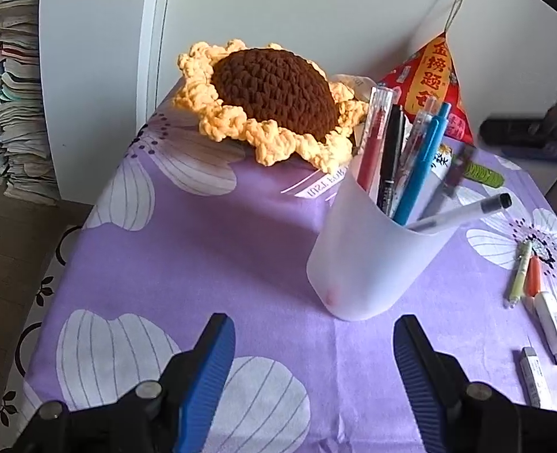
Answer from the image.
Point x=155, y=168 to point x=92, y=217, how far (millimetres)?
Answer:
Roughly 75 mm
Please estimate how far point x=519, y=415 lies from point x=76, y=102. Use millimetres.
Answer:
Roughly 787 mm
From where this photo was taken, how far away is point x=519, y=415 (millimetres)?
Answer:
Roughly 57 mm
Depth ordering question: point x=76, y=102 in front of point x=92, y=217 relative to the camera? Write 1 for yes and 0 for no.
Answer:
0
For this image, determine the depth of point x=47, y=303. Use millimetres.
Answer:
Roughly 689 mm
